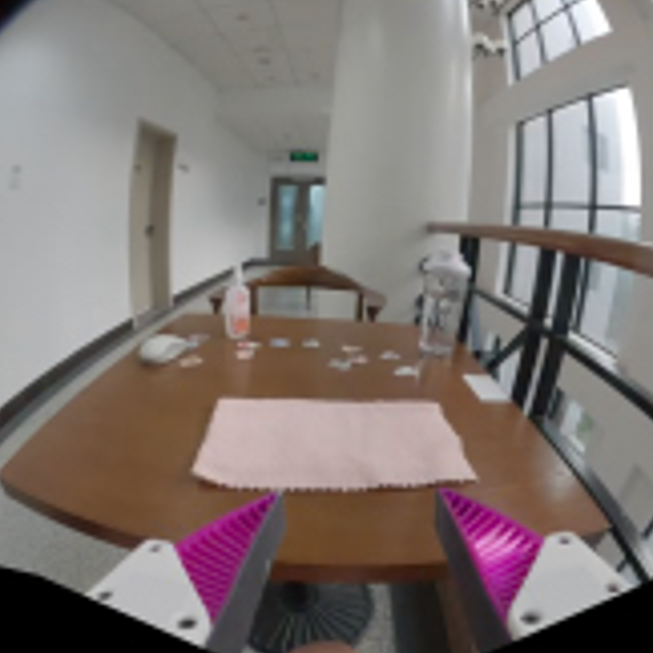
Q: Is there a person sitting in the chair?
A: No, the chair is empty.
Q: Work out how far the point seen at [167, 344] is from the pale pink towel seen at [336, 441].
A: roughly 38 centimetres
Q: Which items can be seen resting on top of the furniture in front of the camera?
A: A pink cloth, a white computer mouse, a small pump or spray bottle, a clear bottle, a white card-like piece and several small flat pieces.
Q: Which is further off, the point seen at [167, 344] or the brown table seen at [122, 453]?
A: Looks like the point seen at [167, 344].
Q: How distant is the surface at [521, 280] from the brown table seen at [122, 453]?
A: Around 571 centimetres, point to point.
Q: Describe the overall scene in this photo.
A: A gripper with two magenta ribbed fingers faces a brown wooden table holding a pink cloth, a few bottles, a white computer mouse and some small scattered pieces. Behind the table are an empty wooden chair, a thick white column and a hallway with doors. Tall windows and a railing run along the right side.
